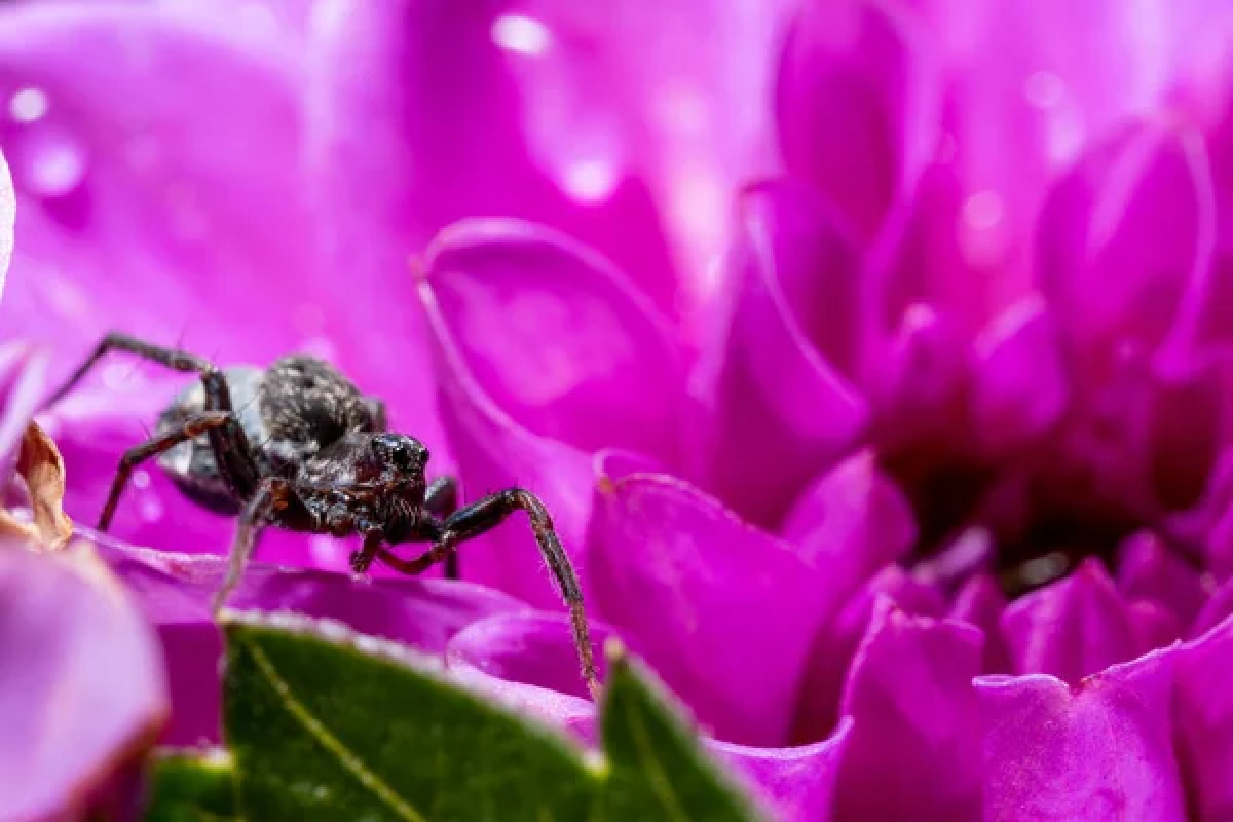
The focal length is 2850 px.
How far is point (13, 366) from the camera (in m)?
0.053
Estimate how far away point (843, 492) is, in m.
0.069
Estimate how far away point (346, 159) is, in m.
0.070
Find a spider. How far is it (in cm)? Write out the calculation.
Position in the image: (315, 469)
Opposite edges: (77, 370), (578, 584)
Span in the image = √((578 - 77)² + (584 - 370)²) = 545 px
Physical span ≈ 1.2 cm
Depth = focal length · physical span / span in the image = 2850 · 1.2 / 545 = 6.3 cm
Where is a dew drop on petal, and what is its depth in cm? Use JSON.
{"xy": [48, 159], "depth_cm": 7.2}
